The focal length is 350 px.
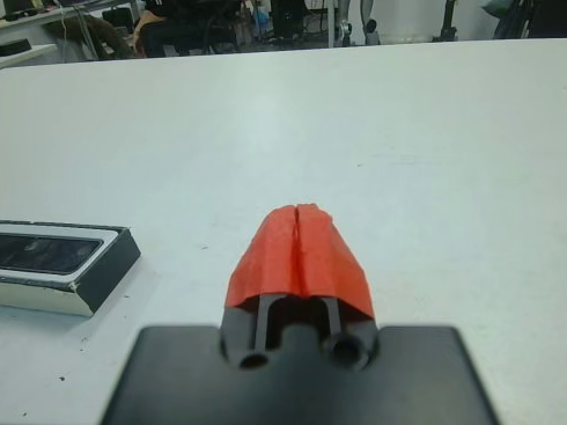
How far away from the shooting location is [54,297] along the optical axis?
0.553 feet

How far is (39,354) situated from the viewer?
6.13 inches

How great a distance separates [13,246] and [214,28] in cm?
252.5

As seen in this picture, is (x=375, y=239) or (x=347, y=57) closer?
(x=375, y=239)

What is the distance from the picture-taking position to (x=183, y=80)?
0.547 m

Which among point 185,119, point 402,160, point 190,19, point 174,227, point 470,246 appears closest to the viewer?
point 470,246

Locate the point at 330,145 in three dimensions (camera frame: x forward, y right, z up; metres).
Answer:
(0.305, 0.041, 0.058)

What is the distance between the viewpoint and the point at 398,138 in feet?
0.987

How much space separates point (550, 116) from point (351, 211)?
0.224 meters

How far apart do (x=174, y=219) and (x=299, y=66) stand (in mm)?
380

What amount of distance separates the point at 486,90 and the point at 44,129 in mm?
503

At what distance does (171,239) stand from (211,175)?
3.17 inches

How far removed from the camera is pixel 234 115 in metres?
0.394

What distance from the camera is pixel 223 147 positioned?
326mm

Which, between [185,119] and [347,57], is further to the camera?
[347,57]

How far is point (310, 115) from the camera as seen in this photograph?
1.209ft

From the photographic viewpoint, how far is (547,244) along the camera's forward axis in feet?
0.568

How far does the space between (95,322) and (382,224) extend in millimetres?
163

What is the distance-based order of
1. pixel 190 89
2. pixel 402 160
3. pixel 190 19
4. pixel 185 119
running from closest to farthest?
pixel 402 160 < pixel 185 119 < pixel 190 89 < pixel 190 19

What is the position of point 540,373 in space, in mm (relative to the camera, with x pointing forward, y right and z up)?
(119, 95, -59)

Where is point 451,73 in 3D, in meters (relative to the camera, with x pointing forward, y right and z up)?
(0.434, 0.207, 0.169)

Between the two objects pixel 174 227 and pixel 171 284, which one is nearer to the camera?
pixel 171 284

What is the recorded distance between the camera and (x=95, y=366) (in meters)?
0.147
